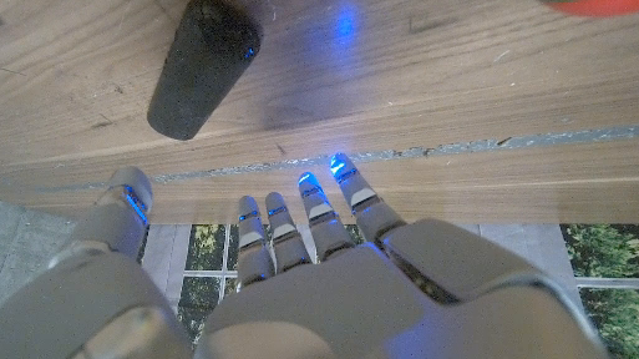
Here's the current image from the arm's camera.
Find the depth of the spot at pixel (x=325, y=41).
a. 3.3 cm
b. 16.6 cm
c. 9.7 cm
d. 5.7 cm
b
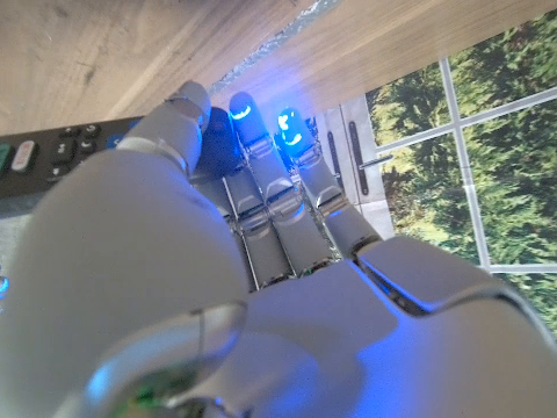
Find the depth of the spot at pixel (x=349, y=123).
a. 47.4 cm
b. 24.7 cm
a
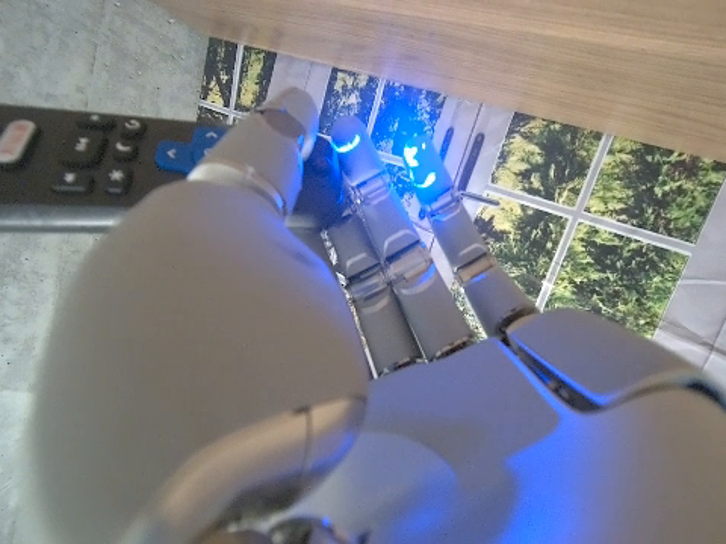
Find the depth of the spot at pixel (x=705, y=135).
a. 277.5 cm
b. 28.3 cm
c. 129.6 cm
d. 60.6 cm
b
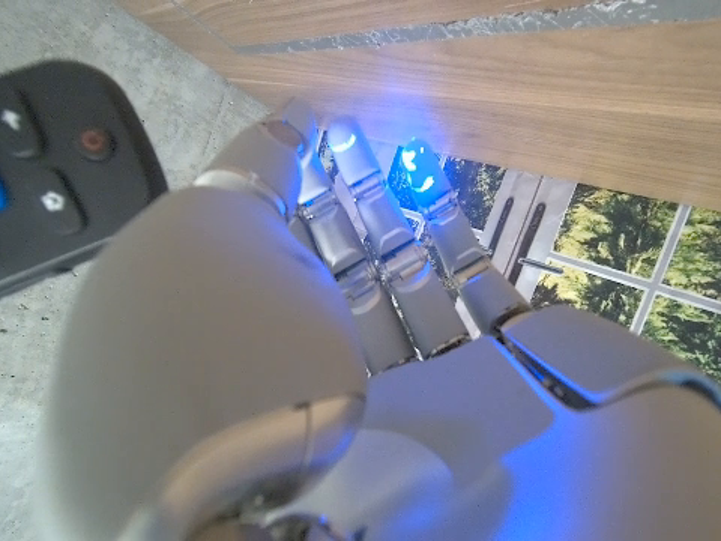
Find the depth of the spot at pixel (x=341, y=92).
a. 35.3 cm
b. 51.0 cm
b
